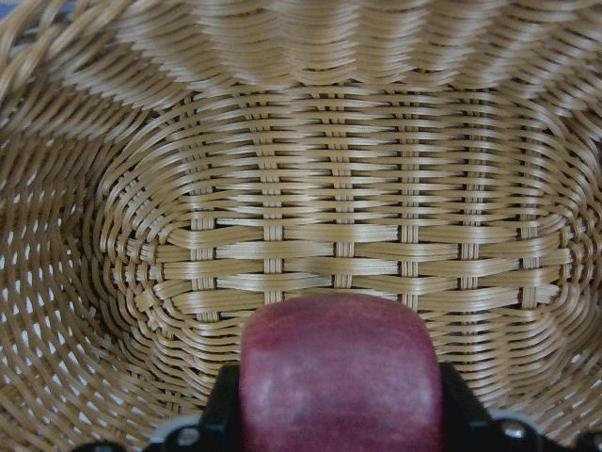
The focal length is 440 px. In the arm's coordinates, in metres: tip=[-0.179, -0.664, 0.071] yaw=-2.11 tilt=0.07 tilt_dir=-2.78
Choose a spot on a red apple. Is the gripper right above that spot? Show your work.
Red apple: pixel (340, 369)
Where the gripper would land: (335, 383)
Gap right in the picture ≈ -0.002 m
Gap up in the picture ≈ 0.019 m
Picture right, in the arm's axes = (cos(yaw), sin(yaw)) = (cos(-2.11), sin(-2.11)) = (-0.513, -0.858)
Picture up, in the arm's axes = (-sin(yaw), cos(yaw)) = (0.858, -0.513)
Move = gap right × picture right + gap up × picture up = -0.002 × (-0.513, -0.858) + 0.019 × (0.858, -0.513) = (0.017, -0.008) m
Goal = tip + move = (-0.179, -0.664) + (0.017, -0.008) = (-0.162, -0.672) m
Distance to move = √(0.017² + (-0.008)²) = 0.019 m
Lined up (within 0.02 m)? 0.019 < 0.02, so yes
